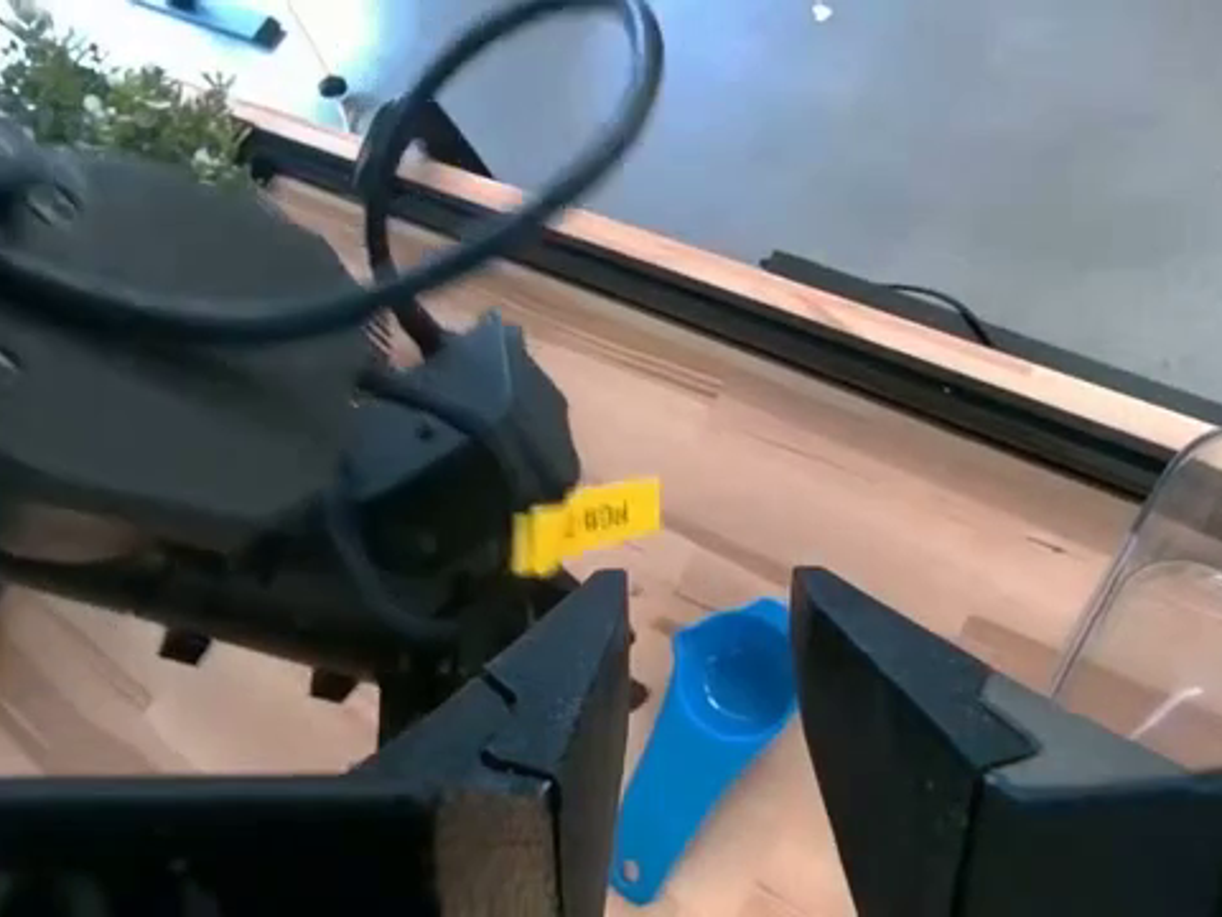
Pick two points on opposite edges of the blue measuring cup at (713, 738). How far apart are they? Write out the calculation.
Physical size ≈ 10.9 cm
Endpoints: (673, 864), (757, 602)
Size in the image = √((757 − 673)² + (864 − 602)²) = 275 px
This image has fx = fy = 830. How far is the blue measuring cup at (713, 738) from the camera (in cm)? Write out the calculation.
Distance = focal length × physical size / size in the image = 830 × 10.9 / 275 = 32.9 cm
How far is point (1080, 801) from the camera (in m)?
0.048
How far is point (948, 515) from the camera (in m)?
0.356
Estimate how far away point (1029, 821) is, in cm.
5.3
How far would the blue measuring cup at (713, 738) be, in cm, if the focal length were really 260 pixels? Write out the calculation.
Distance = focal length × physical size / size in the image = 260 × 10.9 / 275 = 10.3 cm
